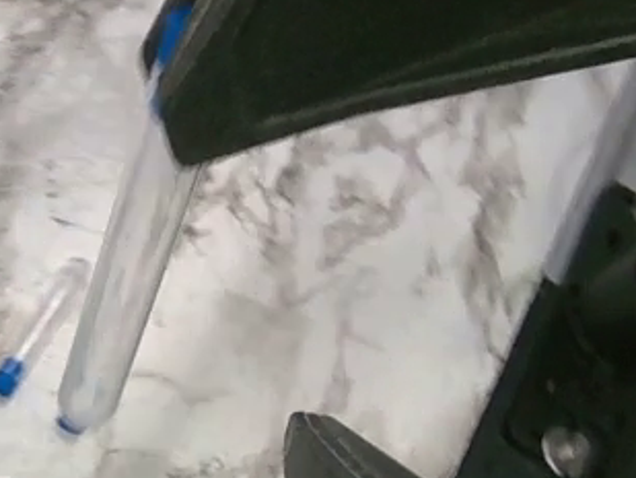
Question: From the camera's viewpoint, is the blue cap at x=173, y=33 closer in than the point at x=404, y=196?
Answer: Yes.

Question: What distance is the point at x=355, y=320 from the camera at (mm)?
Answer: Approximately 507 mm.

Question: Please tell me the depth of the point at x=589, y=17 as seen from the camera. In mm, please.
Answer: Approximately 142 mm.

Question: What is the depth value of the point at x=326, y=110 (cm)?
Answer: Approximately 14.0 cm.

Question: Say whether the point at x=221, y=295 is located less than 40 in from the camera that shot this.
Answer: Yes.

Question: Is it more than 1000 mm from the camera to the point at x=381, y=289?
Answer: No.

